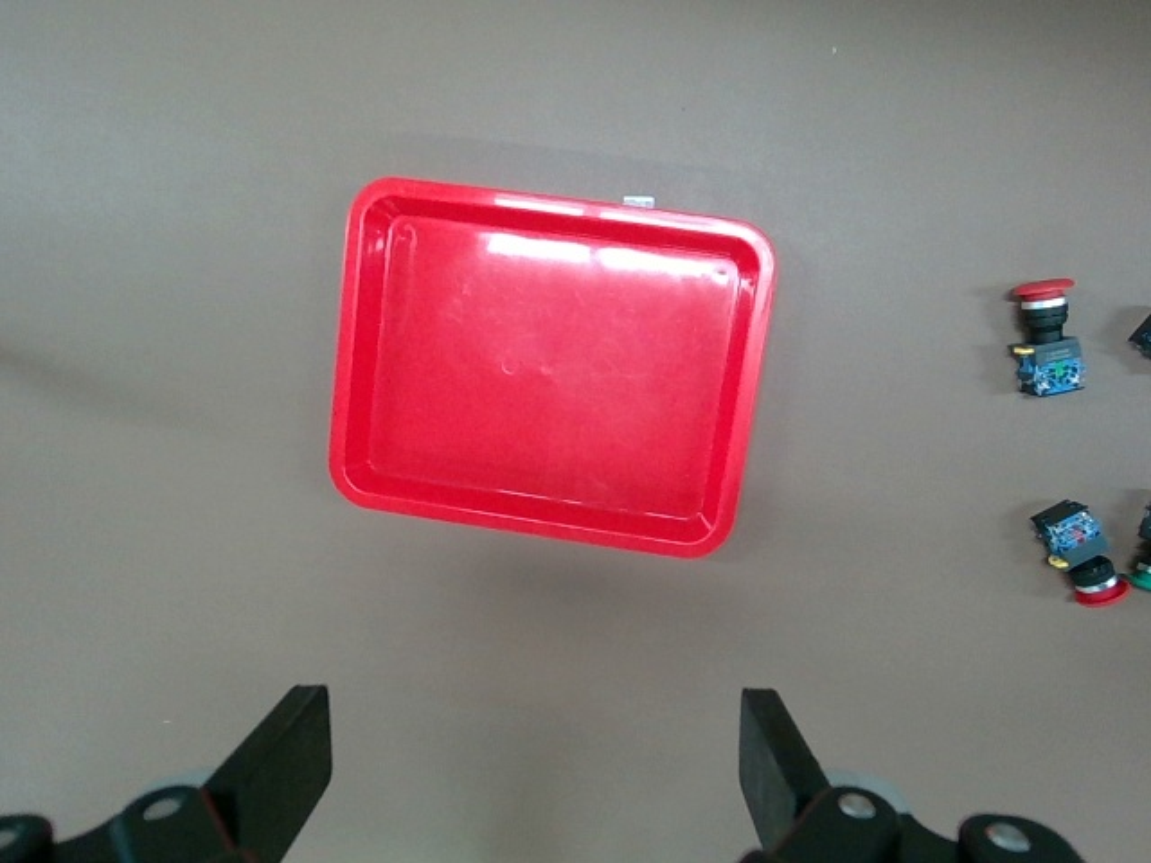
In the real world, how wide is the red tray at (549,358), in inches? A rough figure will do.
13 inches
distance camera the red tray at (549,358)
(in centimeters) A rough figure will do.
57 centimeters
